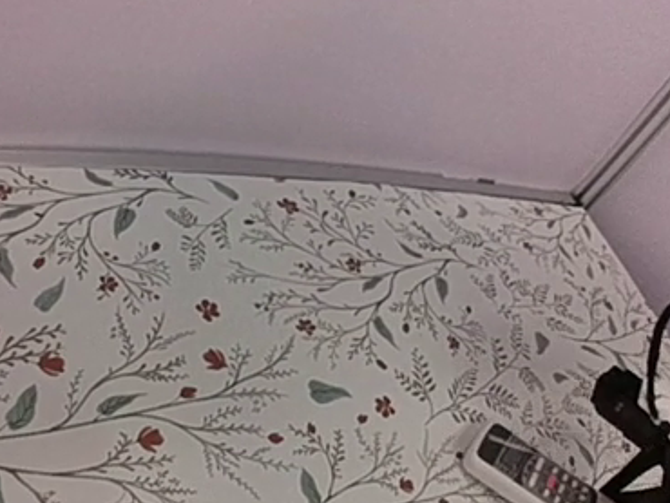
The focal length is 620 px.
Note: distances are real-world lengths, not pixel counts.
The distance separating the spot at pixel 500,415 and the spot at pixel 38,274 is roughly thirty-seven centimetres.
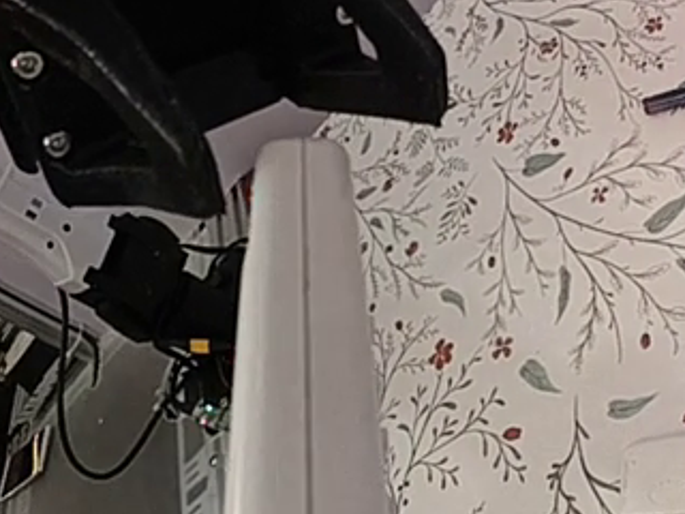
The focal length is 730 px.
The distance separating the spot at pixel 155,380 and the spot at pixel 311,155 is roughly sixty-five centimetres.
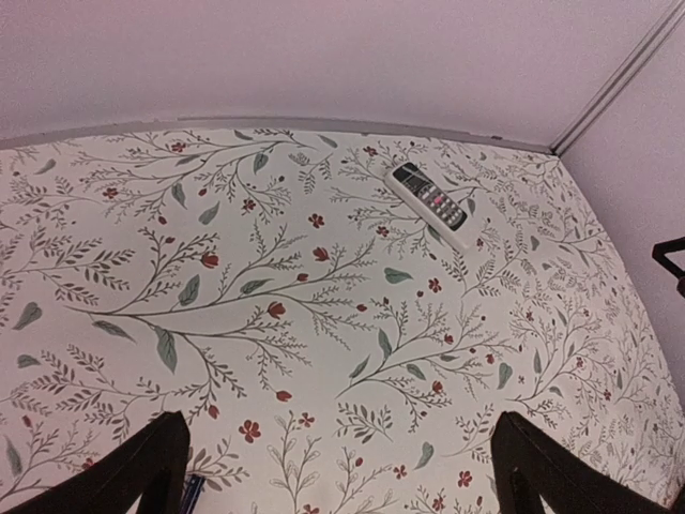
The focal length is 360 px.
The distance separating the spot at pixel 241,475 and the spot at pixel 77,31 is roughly forty-three centimetres.
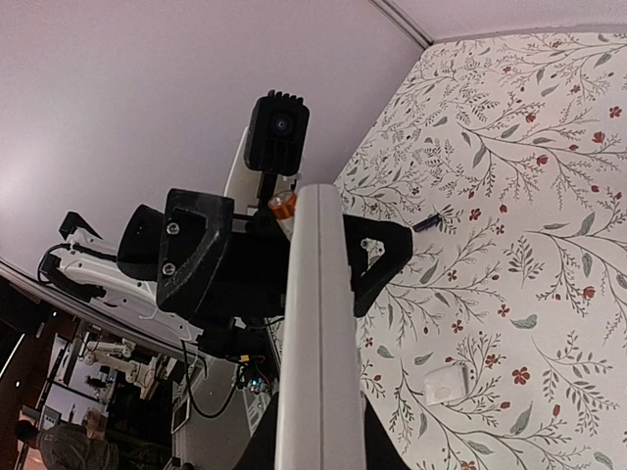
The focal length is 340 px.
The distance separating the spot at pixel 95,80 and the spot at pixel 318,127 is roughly fifty-one centimetres.
